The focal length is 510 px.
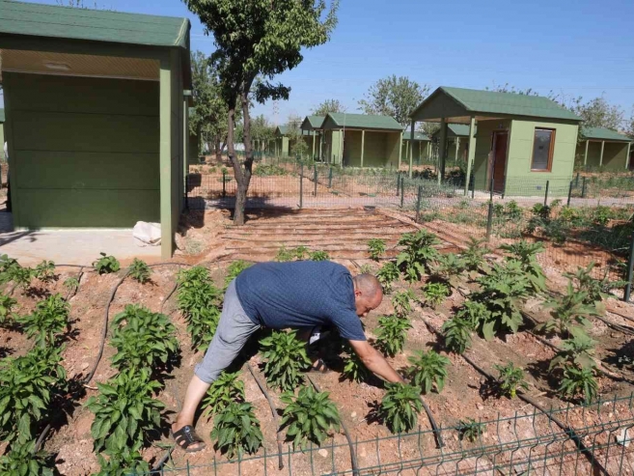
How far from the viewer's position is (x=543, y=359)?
211 inches

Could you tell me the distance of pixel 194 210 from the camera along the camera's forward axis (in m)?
12.9

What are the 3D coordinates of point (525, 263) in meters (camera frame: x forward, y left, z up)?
(6.59, -2.75, -0.33)

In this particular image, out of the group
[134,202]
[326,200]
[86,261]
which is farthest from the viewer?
[326,200]

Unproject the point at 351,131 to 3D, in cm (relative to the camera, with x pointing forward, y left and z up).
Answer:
(3313, -229, 696)

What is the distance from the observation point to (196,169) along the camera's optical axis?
2627cm

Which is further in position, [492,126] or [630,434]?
[492,126]

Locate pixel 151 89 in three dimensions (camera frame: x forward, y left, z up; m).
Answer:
(9.60, 3.11, 2.79)

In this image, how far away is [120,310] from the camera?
5.94 meters

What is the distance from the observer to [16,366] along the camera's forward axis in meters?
3.78

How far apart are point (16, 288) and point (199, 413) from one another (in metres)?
3.45

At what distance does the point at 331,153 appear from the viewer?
111ft

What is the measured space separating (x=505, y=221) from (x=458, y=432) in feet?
28.4

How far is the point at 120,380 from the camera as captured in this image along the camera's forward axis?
3683 mm

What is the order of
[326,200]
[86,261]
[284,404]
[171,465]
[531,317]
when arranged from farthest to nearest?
[326,200] → [86,261] → [531,317] → [284,404] → [171,465]

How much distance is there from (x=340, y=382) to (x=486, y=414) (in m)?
1.31

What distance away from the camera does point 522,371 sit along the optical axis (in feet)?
15.9

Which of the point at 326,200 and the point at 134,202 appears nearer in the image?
the point at 134,202

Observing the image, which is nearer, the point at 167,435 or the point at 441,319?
the point at 167,435

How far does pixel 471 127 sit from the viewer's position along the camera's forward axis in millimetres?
17286

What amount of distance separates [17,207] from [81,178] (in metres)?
1.20

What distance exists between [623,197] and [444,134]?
6786mm

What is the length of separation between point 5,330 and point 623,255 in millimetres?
9521
